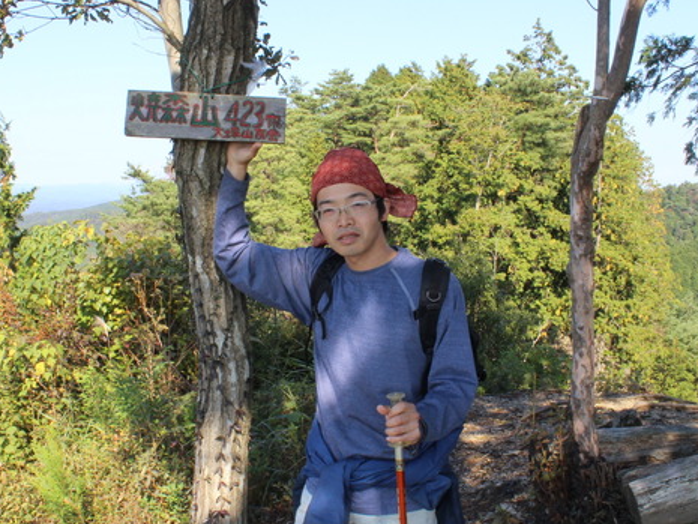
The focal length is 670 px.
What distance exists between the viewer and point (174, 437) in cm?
474

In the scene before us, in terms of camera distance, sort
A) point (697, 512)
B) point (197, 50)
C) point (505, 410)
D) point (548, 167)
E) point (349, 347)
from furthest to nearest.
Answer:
1. point (548, 167)
2. point (505, 410)
3. point (697, 512)
4. point (197, 50)
5. point (349, 347)

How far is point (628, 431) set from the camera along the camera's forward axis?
446 centimetres

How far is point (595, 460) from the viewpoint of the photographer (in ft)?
13.2

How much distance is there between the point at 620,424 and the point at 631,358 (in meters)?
22.3

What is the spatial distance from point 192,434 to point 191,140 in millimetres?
2658

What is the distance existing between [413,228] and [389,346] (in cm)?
3121

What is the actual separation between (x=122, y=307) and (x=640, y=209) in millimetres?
24307

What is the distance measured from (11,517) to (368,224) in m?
3.58

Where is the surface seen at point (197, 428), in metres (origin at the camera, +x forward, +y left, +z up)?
(3.05, 0.70, -0.77)

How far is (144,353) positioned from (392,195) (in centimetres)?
409

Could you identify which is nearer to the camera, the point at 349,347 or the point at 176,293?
the point at 349,347

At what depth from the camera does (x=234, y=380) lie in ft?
9.84

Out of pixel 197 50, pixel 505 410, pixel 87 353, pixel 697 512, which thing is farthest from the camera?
pixel 505 410

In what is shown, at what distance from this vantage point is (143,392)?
4.96 metres

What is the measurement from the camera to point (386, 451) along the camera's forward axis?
213 cm

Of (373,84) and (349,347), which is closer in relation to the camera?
(349,347)

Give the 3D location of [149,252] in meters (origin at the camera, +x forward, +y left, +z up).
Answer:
(6.34, 1.93, 0.09)

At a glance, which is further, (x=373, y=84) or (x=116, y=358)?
(x=373, y=84)

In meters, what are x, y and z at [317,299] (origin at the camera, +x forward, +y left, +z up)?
(2.31, 0.11, -0.13)

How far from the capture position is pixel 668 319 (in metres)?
40.2

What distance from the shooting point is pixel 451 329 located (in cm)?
214

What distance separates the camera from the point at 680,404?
21.6 ft
